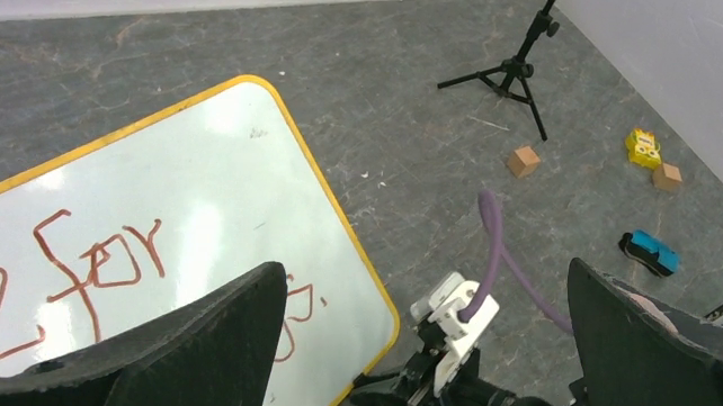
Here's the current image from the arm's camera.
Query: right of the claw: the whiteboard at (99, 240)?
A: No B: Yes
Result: A: No
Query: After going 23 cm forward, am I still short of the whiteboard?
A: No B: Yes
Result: A: No
